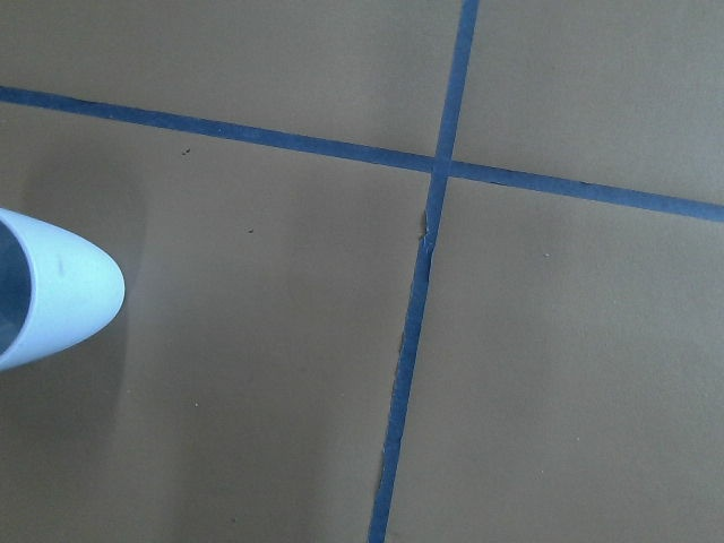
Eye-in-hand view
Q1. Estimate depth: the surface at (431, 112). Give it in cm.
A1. Estimated at 32.4 cm.

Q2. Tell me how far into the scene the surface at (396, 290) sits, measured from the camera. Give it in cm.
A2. I'd estimate 32.0 cm.

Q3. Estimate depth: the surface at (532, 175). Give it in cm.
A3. Its depth is about 32.1 cm.

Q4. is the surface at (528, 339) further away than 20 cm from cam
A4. yes

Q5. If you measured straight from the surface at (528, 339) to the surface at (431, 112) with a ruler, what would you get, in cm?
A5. Around 15.2 cm, point to point.

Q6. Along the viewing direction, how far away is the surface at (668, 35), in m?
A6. Somewhere near 0.323 m.

